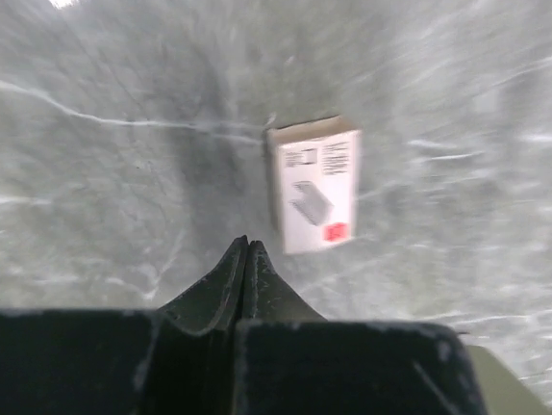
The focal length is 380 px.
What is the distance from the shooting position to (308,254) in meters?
0.189

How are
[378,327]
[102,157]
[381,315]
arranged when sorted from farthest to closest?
[381,315], [102,157], [378,327]

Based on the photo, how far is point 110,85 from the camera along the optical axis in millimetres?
121

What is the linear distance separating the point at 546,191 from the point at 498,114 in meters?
0.069

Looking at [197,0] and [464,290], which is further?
[464,290]

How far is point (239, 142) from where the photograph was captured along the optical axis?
144mm

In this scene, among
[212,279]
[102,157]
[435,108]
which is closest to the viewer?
[212,279]

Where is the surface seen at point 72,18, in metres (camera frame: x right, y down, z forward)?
(-0.060, -0.056, 0.107)

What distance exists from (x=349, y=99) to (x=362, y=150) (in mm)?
24

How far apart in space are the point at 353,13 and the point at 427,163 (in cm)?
7.7

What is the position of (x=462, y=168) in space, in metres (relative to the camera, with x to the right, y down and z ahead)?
(0.088, -0.018, 0.179)

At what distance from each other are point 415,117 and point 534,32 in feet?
0.173

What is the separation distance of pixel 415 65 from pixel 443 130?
0.035 meters

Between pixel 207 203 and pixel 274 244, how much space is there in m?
0.041

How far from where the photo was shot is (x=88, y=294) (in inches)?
6.76

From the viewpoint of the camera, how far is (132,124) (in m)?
0.130

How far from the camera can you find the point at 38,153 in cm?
12.8

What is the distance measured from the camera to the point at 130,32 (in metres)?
0.113

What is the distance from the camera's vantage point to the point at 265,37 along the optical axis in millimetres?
123

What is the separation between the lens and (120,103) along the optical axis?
0.125m

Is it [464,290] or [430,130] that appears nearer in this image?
[430,130]

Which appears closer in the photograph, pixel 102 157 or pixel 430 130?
pixel 102 157

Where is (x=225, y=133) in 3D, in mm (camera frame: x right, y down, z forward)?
(-19, -28, 140)
